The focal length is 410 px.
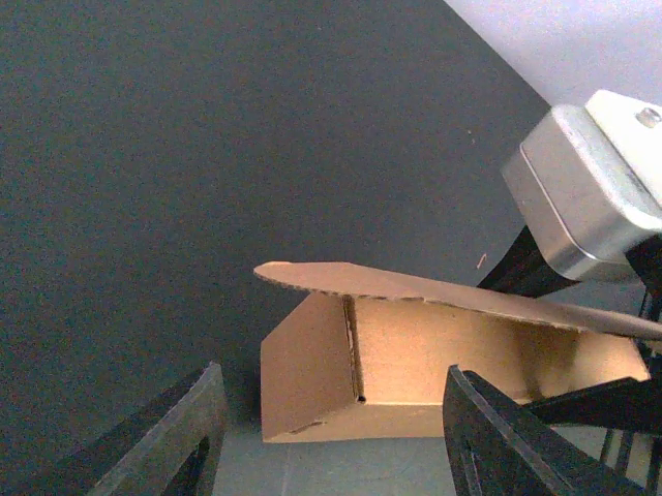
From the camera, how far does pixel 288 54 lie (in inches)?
15.09

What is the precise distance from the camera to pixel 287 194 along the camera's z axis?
0.30 meters

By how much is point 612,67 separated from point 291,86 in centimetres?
48.0

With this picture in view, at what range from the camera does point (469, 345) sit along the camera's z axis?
0.539 feet

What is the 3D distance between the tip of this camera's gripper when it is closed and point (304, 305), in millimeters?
77

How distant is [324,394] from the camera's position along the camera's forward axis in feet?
0.47

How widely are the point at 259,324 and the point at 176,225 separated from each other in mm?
81

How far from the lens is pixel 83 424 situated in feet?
0.61

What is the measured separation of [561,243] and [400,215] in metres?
0.24

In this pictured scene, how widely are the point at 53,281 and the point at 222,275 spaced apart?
3.46 inches

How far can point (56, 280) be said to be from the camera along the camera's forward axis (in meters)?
0.21

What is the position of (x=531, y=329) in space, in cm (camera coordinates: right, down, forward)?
(9.2, 3.6, 18.6)

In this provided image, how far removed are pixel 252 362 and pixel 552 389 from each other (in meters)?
0.15

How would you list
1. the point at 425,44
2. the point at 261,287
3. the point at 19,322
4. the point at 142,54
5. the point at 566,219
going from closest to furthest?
1. the point at 566,219
2. the point at 19,322
3. the point at 261,287
4. the point at 142,54
5. the point at 425,44

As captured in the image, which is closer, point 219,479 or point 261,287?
point 219,479

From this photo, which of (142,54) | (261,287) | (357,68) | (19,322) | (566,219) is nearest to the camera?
(566,219)

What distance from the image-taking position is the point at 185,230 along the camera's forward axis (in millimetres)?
253

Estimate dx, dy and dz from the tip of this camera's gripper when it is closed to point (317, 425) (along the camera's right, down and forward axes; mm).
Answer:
(-6, 33, 59)

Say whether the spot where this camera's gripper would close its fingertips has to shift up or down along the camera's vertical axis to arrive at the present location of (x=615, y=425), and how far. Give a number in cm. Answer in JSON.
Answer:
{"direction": "down", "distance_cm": 2.5}

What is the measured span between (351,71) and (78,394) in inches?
14.32

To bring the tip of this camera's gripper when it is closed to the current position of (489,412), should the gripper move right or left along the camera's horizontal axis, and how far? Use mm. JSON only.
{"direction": "right", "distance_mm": 27}

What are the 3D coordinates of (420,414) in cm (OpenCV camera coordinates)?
(3.3, 6.1, 15.2)

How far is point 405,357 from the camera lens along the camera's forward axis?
5.63 inches

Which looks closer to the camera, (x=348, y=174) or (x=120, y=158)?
(x=120, y=158)

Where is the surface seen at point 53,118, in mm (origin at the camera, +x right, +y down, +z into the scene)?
(-175, -84, 252)

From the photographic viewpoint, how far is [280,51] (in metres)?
0.38
